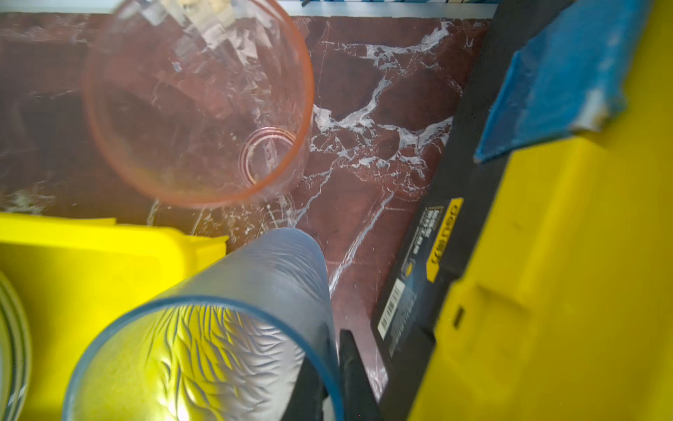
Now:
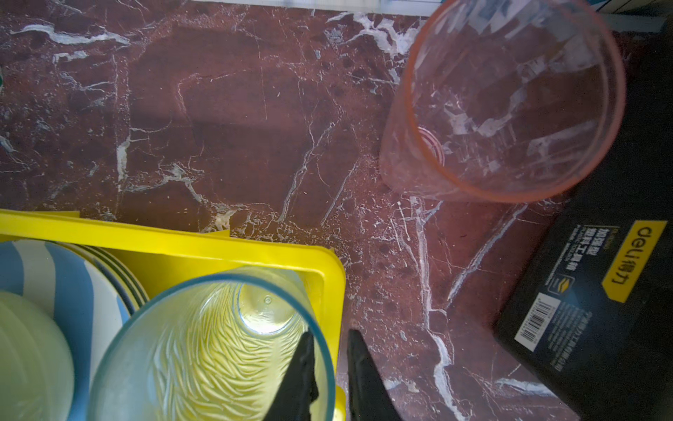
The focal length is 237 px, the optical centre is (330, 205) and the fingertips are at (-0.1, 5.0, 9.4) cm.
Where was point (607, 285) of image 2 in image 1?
[428, 265]
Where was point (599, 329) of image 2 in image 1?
[417, 311]
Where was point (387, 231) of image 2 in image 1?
[259, 236]
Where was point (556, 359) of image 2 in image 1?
[392, 345]
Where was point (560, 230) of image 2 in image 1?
[417, 215]
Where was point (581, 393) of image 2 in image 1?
[395, 377]
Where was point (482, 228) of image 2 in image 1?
[353, 221]
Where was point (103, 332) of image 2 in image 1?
out of view
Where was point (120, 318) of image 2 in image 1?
out of view
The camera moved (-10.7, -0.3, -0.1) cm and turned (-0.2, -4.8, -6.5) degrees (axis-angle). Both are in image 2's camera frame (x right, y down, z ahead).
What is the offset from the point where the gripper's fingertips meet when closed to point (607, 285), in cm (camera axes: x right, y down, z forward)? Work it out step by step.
In image 1: (428, 265)
Lens distortion: small
Corrected for the turn = (428, 265) rotated by (0.2, 4.8, 6.5) degrees = (444, 279)
Shift in x = 444 - 607 = -163 px
Pixels from centre = 444 - 330 = 114 px
Depth = (focal length * move right - pixels from centre * move ahead) / shift = (237 * (-10.7) - 114 * (-0.1)) / (-163) = (-2535.9 - (-11.4)) / (-163) = -2524.5 / (-163) = 15.5 cm
Right of the camera: about 18.2 cm
Down from the camera: about 4.9 cm
From the fingertips = (right, down, depth) - fingertips = (18.2, 4.9, 15.5) - (-0.1, 5.0, 9.4) = (18.3, -0.1, 6.1) cm
Would the fingertips close on that exact spot? no
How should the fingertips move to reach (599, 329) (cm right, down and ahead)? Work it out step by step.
In image 1: (417, 311)
Lens distortion: small
Corrected for the turn = (417, 311) rotated by (0.2, 4.8, 6.5) degrees = (427, 324)
Shift in x = 427 - 599 = -172 px
Pixels from centre = 427 - 330 = 97 px
Depth = (focal length * move right - pixels from centre * move ahead) / shift = (237 * (-10.7) - 97 * (-0.1)) / (-172) = (-2535.9 - (-9.7)) / (-172) = -2526.2 / (-172) = 14.7 cm
Right of the camera: about 16.8 cm
Down from the camera: about 7.2 cm
From the fingertips = (right, down, depth) - fingertips = (16.8, 7.2, 14.7) - (-0.1, 5.0, 9.4) = (16.9, 2.2, 5.3) cm
Would the fingertips close on that exact spot? no
